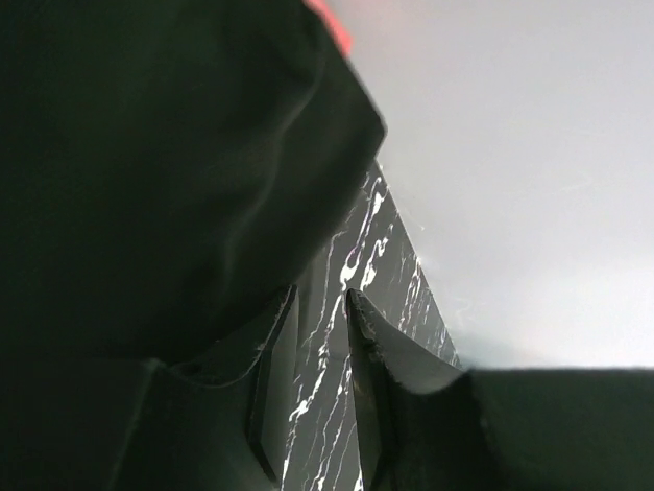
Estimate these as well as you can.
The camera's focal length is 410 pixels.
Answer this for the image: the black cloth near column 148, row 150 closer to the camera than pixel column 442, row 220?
Yes
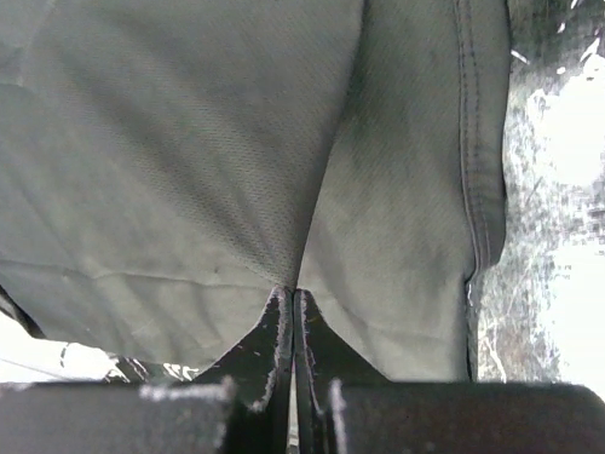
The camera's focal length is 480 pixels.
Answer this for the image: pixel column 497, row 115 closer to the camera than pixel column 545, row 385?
No
